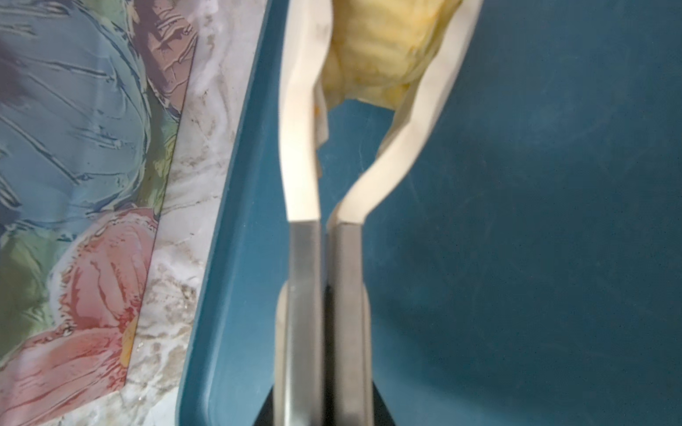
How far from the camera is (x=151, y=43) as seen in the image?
0.507ft

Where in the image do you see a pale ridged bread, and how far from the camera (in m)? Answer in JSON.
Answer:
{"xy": [383, 42], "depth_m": 0.082}

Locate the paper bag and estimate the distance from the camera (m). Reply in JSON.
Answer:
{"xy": [37, 156], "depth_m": 0.107}

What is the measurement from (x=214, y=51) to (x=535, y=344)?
216mm

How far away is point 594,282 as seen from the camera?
0.114 meters

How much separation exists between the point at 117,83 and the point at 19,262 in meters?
0.084

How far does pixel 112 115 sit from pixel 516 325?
19.7 cm

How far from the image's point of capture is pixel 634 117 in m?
0.118

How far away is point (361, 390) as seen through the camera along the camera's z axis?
0.061m

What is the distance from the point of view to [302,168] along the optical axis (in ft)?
0.218

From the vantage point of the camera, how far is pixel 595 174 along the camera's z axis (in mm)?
118

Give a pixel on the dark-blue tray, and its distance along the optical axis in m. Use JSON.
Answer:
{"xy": [570, 261], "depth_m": 0.117}

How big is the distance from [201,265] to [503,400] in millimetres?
156

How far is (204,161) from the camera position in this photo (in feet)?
0.563

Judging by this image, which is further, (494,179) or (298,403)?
(494,179)

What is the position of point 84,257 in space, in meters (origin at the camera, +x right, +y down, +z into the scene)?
(-0.121, 0.020, 0.130)

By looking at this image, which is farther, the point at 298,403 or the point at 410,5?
the point at 410,5

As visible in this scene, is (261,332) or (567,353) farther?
(261,332)

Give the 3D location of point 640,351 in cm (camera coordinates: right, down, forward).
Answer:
(10.5, 4.6, 10.9)

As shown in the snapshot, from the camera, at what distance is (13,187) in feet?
0.331
